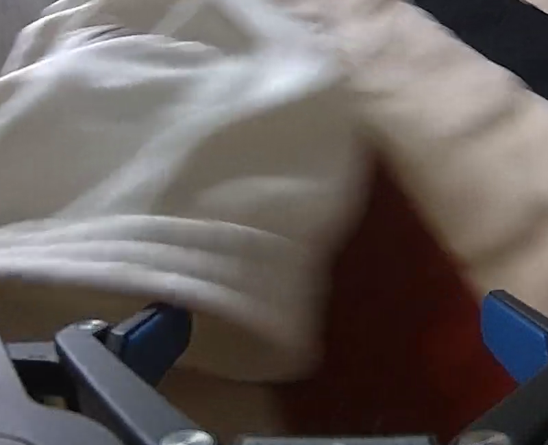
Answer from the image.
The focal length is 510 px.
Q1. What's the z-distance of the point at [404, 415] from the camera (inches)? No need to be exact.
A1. It's 6 inches away.

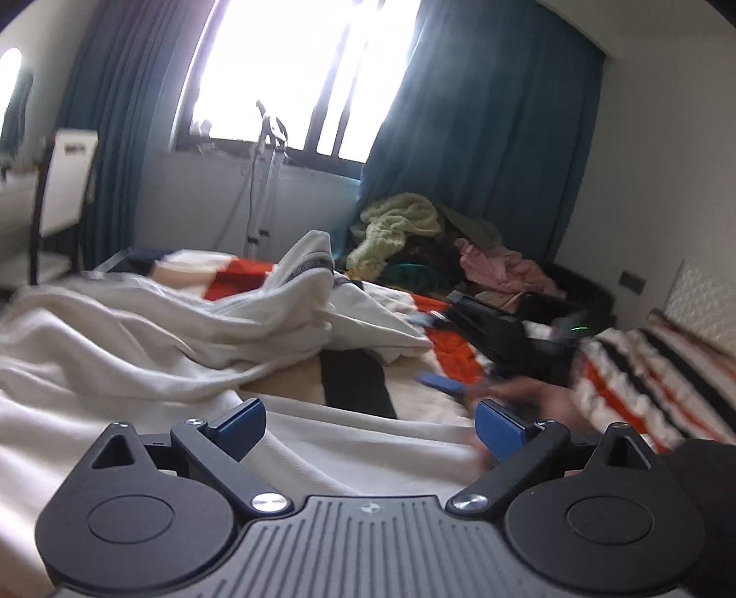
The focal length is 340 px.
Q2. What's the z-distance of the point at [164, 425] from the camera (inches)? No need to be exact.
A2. It's 10 inches away.

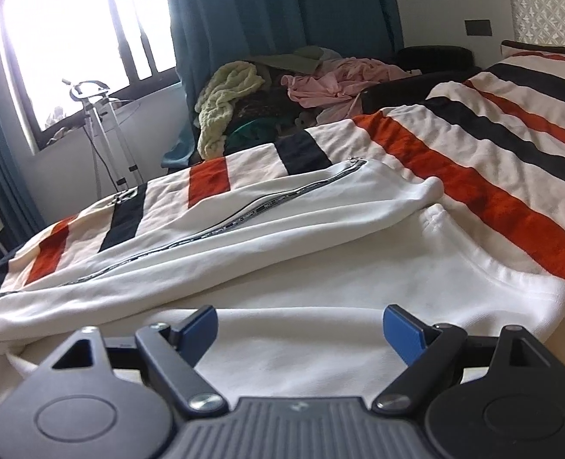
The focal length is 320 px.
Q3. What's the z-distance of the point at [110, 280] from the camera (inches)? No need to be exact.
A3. It's 15 inches away.

